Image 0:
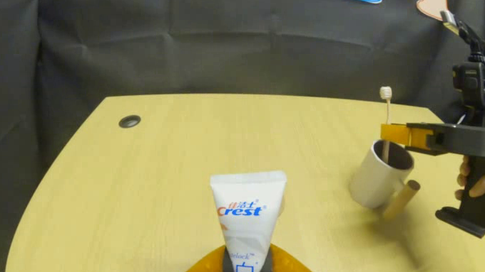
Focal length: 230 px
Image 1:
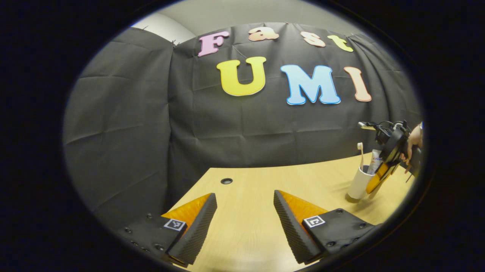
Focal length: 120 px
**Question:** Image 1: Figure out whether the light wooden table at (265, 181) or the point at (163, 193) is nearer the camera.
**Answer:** the light wooden table at (265, 181)

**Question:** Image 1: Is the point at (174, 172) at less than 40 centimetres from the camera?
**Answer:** nope

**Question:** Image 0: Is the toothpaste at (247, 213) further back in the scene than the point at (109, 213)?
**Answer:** nope

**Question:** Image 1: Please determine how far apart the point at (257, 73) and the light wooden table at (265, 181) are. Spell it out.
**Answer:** seventy-seven centimetres

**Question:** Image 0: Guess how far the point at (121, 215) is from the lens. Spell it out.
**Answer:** thirty-five centimetres

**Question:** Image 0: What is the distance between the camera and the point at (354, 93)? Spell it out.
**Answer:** eighty-eight centimetres

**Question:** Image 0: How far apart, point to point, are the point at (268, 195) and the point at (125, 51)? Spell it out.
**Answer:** eighty-seven centimetres

